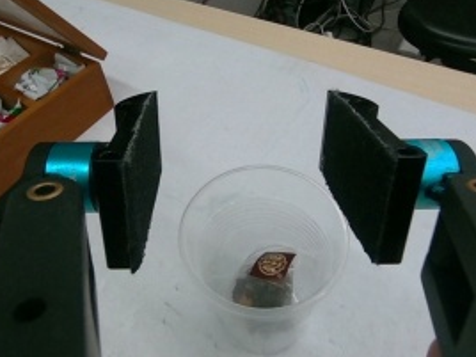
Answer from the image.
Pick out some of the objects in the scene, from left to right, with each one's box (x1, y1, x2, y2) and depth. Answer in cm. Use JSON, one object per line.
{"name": "tea bag", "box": [14, 67, 66, 99], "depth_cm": 32.6}
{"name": "tea bag", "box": [53, 53, 83, 76], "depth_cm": 34.8}
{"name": "clear plastic cup", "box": [179, 165, 348, 353], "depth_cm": 19.8}
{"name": "tea bag", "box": [233, 250, 295, 307], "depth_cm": 19.9}

